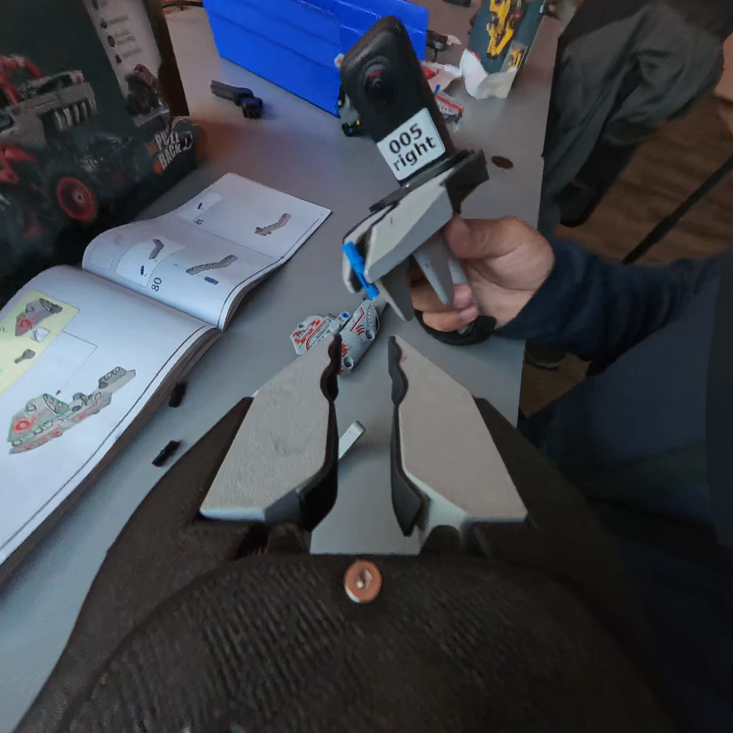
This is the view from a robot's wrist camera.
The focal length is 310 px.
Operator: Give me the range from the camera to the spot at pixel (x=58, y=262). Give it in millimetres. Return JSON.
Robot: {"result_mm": 236}
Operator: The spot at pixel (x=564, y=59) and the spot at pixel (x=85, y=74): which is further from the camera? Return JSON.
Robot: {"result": "spot at pixel (x=564, y=59)"}
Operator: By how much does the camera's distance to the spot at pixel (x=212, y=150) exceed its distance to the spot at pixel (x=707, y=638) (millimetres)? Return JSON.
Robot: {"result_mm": 247}
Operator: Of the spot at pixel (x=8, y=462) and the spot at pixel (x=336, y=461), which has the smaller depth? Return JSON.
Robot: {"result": "spot at pixel (x=336, y=461)"}
